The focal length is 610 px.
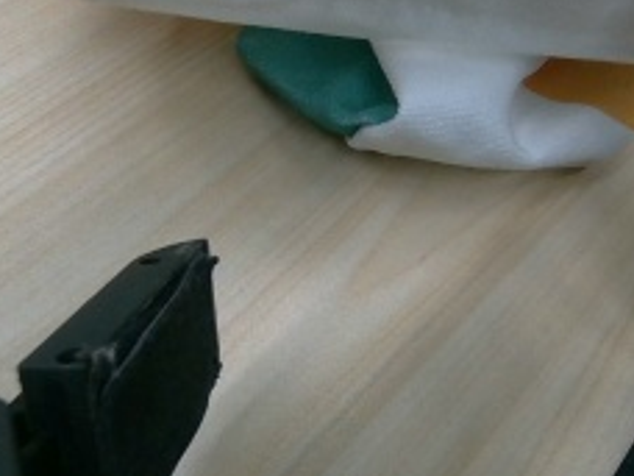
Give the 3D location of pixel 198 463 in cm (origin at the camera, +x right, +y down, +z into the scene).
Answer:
(-2.2, 4.3, 12.0)

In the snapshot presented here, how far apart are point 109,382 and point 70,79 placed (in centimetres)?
11.3

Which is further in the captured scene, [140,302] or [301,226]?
[301,226]

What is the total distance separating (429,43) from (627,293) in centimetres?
7.8

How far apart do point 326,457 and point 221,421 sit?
0.022 metres

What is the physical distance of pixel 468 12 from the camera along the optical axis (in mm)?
111

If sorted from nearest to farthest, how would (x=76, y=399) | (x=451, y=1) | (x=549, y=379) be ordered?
(x=76, y=399)
(x=451, y=1)
(x=549, y=379)

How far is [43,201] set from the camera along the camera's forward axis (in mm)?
143

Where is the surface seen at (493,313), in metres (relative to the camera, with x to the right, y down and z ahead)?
(0.041, 0.017, 0.136)

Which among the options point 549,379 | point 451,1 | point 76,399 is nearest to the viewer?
point 76,399

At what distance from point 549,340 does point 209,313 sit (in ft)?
0.260

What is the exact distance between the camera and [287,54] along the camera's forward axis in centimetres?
14.9

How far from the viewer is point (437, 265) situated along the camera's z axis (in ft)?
0.463

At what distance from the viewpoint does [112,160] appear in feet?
0.490

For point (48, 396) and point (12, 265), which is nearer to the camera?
point (48, 396)

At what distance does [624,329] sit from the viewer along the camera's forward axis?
0.136m

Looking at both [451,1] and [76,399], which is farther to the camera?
[451,1]

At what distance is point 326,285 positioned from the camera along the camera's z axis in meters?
0.138

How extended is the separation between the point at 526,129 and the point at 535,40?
1.03 inches

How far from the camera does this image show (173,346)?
8.5 cm

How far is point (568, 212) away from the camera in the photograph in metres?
0.150

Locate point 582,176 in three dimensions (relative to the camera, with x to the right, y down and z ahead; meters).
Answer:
(0.072, -0.017, 0.155)

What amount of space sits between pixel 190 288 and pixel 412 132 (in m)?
0.064
